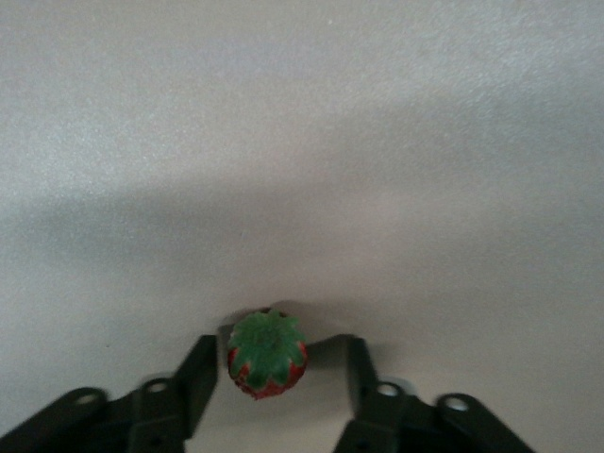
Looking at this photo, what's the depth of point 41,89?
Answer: It's roughly 137 millimetres from the lens.
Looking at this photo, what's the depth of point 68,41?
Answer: It's roughly 133 millimetres from the lens.
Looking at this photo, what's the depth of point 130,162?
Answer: It's roughly 142 millimetres from the lens.
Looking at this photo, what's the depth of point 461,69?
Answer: It's roughly 129 millimetres from the lens.
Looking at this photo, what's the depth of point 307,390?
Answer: It's roughly 161 millimetres from the lens.
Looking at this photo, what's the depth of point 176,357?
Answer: It's roughly 161 millimetres from the lens.
